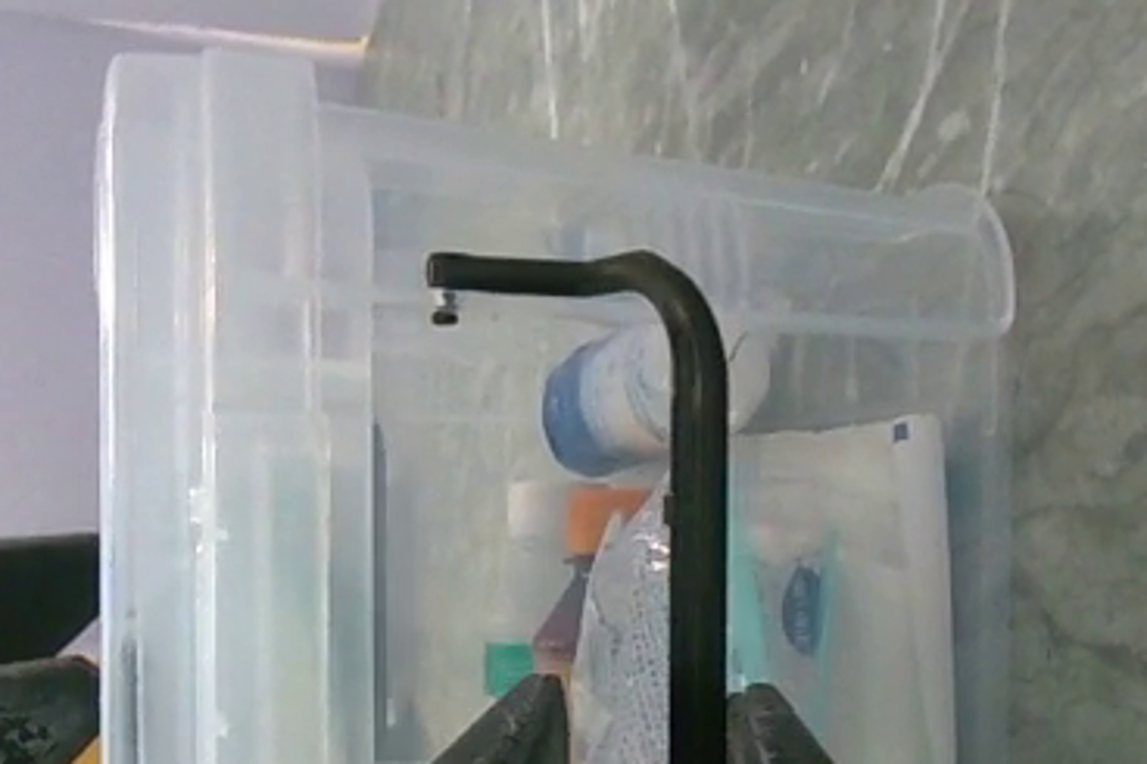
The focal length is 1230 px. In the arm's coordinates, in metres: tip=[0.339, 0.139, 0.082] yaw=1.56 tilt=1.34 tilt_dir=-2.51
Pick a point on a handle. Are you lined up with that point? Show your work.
Handle: at (696, 594)
Spot straight below the gripper: (668, 691)
Offset right in the picture ≈ 0.013 m
Offset up in the picture ≈ 0.011 m
Picture right, in the arm's axes = (cos(yaw), sin(yaw)) = (cos(1.56), sin(1.56)) = (0.011, 1.000)
Picture up, in the arm's axes = (-sin(yaw), cos(yaw)) = (-1.000, 0.011)
Move = offset right × picture right + offset up × picture up = 0.013 × (0.011, 1.000) + 0.011 × (-1.000, 0.011) = (-0.011, 0.013) m
Target = tip + move = (0.339, 0.139) + (-0.011, 0.013) = (0.328, 0.152) m
Length of the move = √((-0.011)² + 0.013²) = 0.017 m
Lined up (within 0.02 m)? 0.017 < 0.02, so yes
